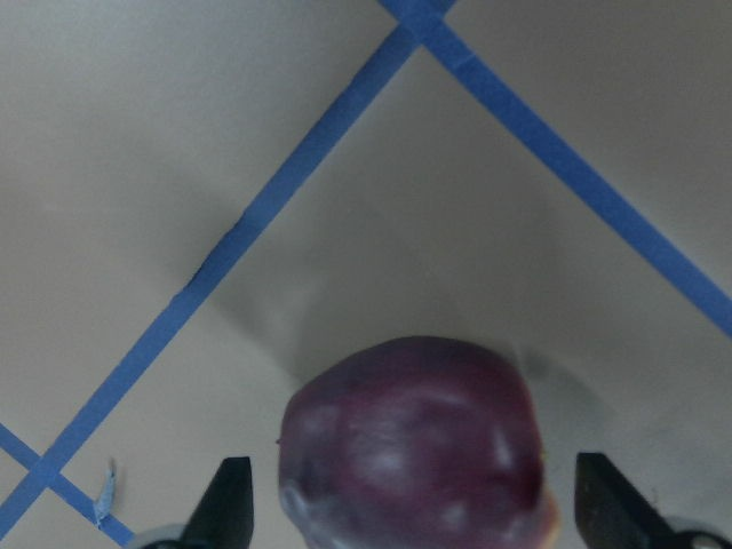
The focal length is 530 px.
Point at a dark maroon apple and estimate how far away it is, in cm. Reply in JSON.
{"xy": [410, 445], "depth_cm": 16.8}
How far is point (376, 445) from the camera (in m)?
0.17
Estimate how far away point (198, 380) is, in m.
0.21
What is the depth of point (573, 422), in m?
0.20
